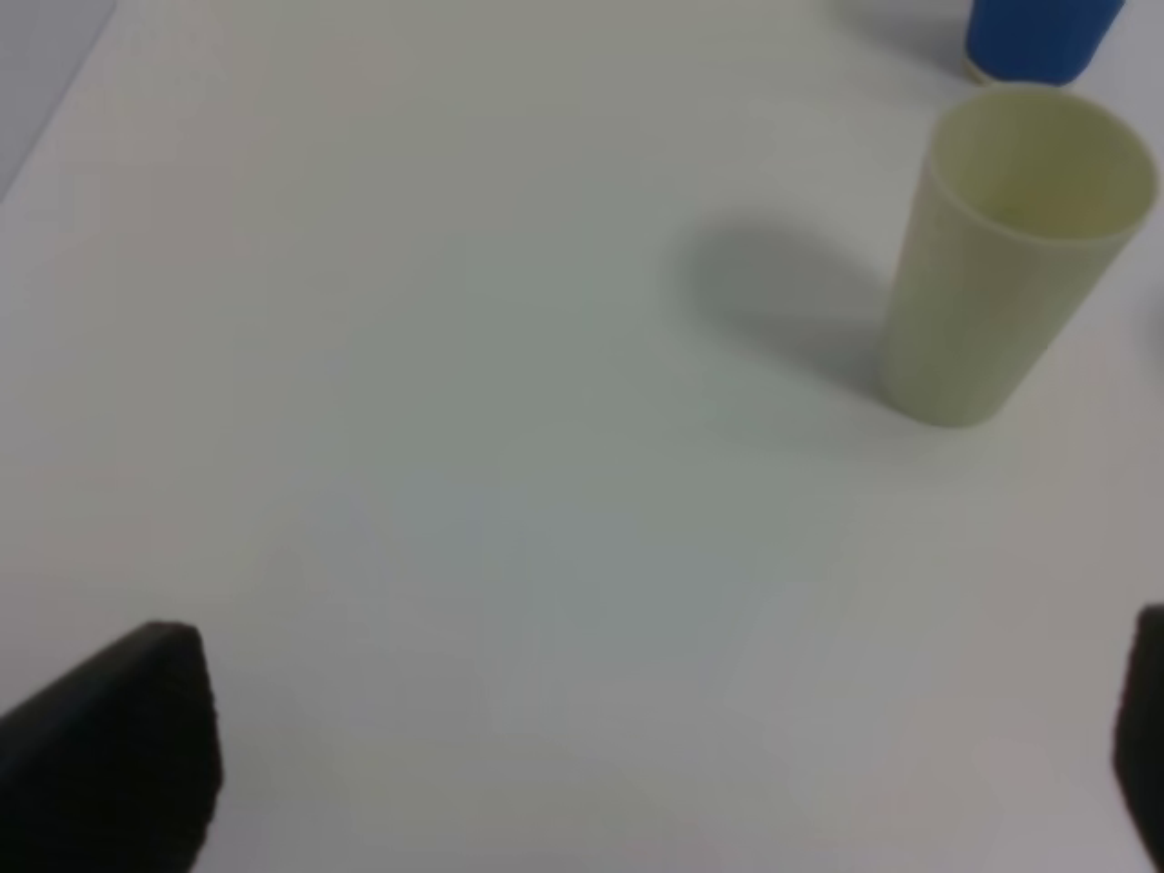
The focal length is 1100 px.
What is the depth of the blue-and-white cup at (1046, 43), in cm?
48.9
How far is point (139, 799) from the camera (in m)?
0.107
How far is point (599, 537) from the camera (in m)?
0.379
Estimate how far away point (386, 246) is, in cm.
46.3
